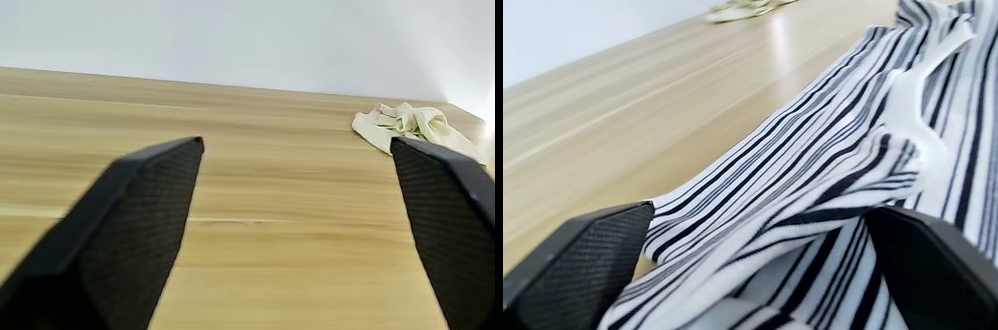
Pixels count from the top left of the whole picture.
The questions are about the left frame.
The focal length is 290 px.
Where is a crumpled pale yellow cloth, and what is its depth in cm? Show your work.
Pixel: (414, 126)
Edge pixels: (352, 123), (464, 135)
Apparent size = sqrt((464 - 352)^2 + (135 - 123)^2) = 113 px
True size: about 19.9 cm
Depth = focal length * true size / apparent size = 290 * 19.9 / 113 = 51.1 cm
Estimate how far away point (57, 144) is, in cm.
38.9
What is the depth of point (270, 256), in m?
0.265
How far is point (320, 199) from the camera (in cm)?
34.5
